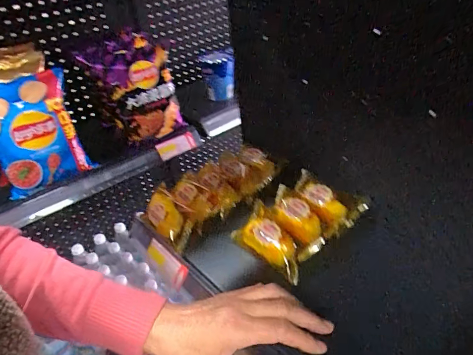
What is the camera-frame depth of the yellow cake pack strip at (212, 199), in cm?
55.8
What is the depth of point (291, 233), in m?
0.469
